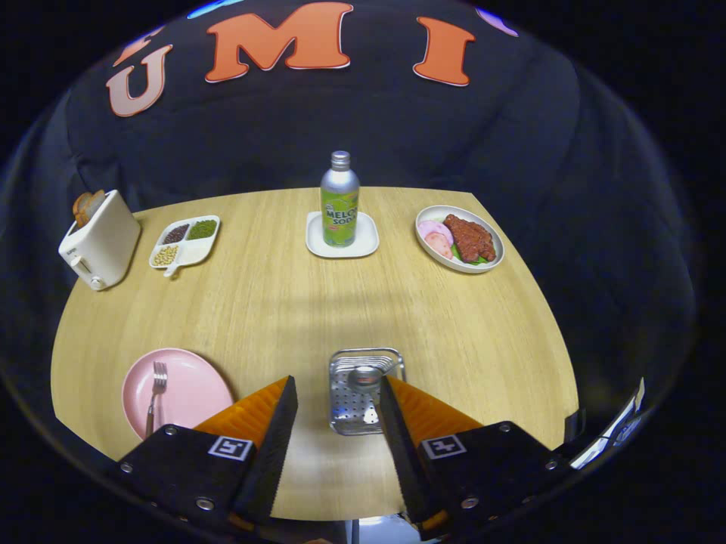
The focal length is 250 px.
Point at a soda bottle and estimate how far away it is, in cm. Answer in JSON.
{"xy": [339, 199], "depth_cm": 35.3}
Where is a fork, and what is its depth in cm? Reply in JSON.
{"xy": [157, 389], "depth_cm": 26.4}
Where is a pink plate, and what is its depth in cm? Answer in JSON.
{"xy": [193, 389], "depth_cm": 27.6}
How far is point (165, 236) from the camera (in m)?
0.487
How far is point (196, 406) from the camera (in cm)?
26.1
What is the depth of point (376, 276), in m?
0.406
